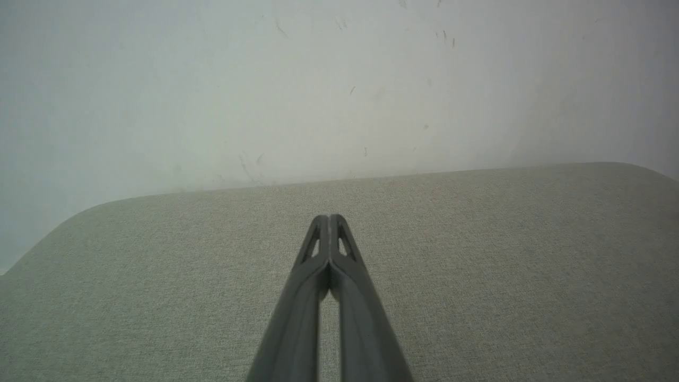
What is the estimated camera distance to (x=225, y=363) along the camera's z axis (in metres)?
0.196

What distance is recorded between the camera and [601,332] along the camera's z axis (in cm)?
19.6

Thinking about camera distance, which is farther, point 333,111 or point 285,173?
point 285,173

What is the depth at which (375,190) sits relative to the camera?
400mm

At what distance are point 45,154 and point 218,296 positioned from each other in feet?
1.960

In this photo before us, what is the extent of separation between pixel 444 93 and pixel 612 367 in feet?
1.477

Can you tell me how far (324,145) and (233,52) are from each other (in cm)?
23.5

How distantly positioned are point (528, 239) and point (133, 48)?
0.647 m

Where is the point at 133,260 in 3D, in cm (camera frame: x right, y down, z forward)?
(-24.0, 8.7, 30.1)

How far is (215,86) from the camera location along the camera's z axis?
0.465 m

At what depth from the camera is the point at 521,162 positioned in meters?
0.595

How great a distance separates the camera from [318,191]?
1.338 feet

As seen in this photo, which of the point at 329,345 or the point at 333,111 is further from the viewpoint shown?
the point at 333,111

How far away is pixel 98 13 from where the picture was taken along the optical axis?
1.277 feet

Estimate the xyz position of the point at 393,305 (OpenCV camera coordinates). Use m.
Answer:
(0.051, 0.104, 0.226)

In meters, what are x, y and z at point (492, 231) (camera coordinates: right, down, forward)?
(0.184, 0.052, 0.301)

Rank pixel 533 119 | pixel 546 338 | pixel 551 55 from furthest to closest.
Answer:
pixel 533 119 → pixel 551 55 → pixel 546 338

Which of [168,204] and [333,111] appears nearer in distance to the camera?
[168,204]

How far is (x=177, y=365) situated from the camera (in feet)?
0.645

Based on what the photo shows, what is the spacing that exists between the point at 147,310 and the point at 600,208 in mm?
553

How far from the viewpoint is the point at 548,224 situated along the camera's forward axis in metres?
0.305

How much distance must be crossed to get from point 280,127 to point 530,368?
0.491m

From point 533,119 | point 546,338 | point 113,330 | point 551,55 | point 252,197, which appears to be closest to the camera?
point 546,338
